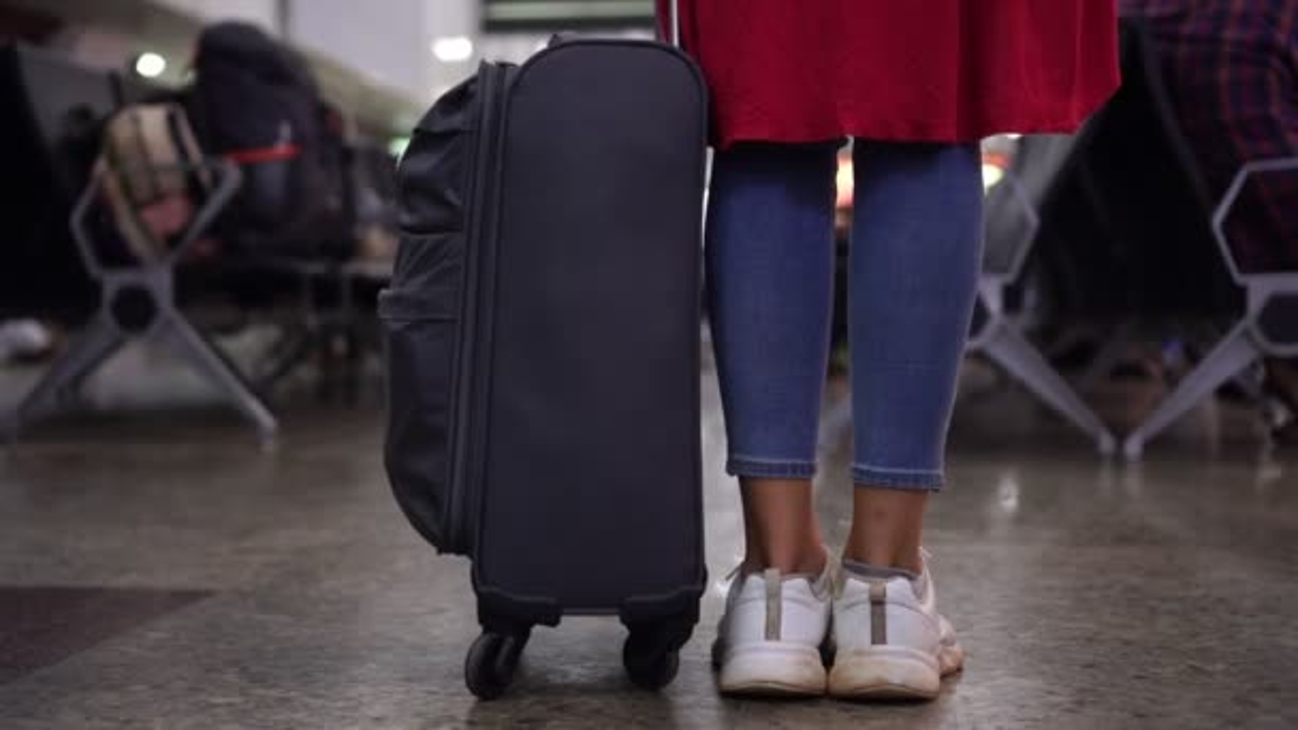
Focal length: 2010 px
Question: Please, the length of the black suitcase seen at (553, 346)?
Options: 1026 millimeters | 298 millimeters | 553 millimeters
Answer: 553 millimeters

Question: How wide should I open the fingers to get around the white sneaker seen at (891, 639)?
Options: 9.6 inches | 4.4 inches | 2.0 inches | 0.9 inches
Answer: 4.4 inches

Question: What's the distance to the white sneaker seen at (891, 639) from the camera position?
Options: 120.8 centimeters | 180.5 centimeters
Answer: 180.5 centimeters

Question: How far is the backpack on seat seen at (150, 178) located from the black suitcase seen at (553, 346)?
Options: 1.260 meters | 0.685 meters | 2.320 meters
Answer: 2.320 meters

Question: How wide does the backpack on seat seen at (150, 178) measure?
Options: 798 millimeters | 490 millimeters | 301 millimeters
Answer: 301 millimeters

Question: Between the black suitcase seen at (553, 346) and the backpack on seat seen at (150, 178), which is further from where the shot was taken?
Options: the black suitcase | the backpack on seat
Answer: the backpack on seat

